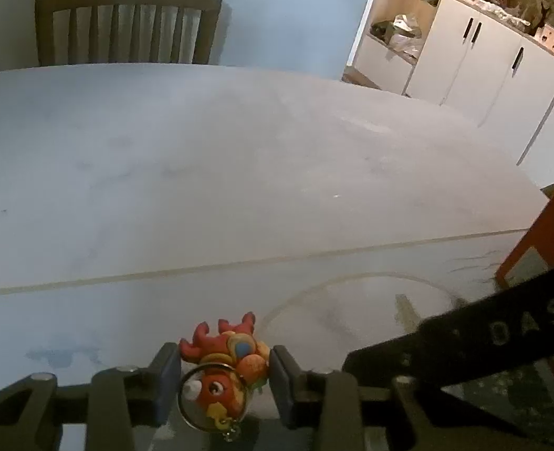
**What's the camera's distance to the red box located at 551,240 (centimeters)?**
~24.4 centimeters.

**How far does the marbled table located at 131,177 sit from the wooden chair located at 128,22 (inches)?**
~32.2 inches.

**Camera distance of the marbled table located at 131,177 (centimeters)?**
~25.9 centimeters.

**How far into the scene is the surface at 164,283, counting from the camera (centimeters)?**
~20.3 centimeters.

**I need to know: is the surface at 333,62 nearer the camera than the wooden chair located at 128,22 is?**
No.

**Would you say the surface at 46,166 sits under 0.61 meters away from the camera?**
Yes.

